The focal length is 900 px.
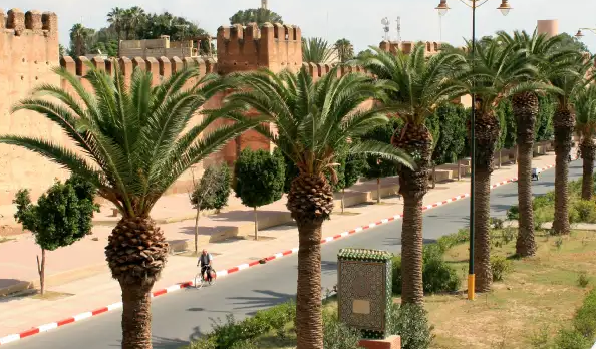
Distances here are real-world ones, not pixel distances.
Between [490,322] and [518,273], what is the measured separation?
5140 millimetres

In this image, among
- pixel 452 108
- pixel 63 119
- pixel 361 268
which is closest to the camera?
pixel 63 119

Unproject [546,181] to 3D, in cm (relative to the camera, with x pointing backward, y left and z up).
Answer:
(-4615, -1277, -34)

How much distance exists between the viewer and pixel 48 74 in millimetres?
28143

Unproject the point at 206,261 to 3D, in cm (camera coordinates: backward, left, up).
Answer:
(-2152, 217, -205)

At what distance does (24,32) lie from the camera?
2726cm

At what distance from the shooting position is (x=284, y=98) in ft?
43.8

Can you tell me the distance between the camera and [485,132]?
2118 cm

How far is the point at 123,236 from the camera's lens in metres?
11.5

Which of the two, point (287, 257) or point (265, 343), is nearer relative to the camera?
point (265, 343)

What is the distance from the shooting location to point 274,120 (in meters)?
13.4

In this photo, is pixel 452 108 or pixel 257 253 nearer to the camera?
pixel 257 253

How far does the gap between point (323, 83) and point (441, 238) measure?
1388 centimetres

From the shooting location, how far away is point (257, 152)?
2847cm

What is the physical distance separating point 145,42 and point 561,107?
1234 inches

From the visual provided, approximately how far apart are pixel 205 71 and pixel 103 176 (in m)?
24.7

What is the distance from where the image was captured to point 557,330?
1696 centimetres

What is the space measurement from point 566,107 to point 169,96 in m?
18.3

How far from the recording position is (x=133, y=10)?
2699 inches

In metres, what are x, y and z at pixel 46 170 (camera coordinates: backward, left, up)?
(-28.04, 7.71, 0.11)

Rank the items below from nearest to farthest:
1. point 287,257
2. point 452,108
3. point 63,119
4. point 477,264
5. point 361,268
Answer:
1. point 63,119
2. point 361,268
3. point 477,264
4. point 287,257
5. point 452,108

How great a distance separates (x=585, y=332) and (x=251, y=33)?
2311 centimetres

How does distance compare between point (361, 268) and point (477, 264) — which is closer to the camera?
point (361, 268)
